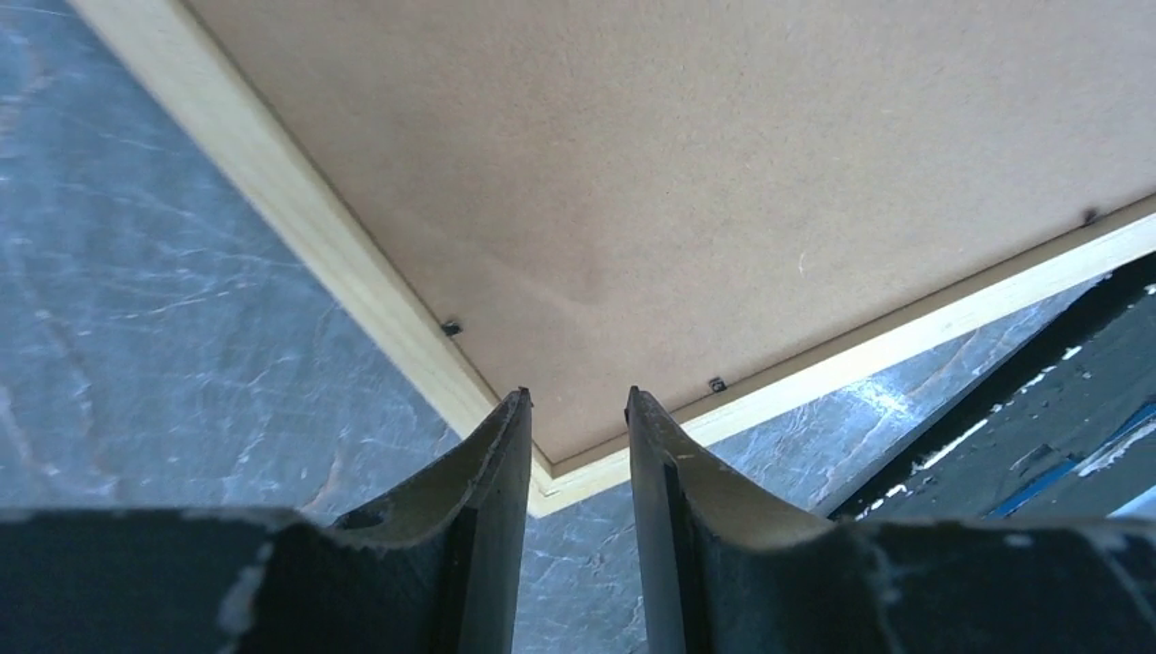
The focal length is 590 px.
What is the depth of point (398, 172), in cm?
14.7
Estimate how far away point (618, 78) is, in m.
0.142
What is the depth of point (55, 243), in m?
0.153
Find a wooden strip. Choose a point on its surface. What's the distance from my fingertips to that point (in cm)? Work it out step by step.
Where the fingertips would meet: pixel (579, 402), depth ≈ 14.9 cm
Wooden strip: pixel (150, 30), depth ≈ 11.8 cm
Ahead = object depth − fingertip depth = 11.8 − 14.9 = -3.1 cm
Right of the fingertips ≈ -8.6 cm
Down from the fingertips ≈ -7.9 cm
Straight-line distance = √(ahead² + right² + down²) = √((-3.1)² + (-8.6)² + (-7.9)²) = 12.1 cm
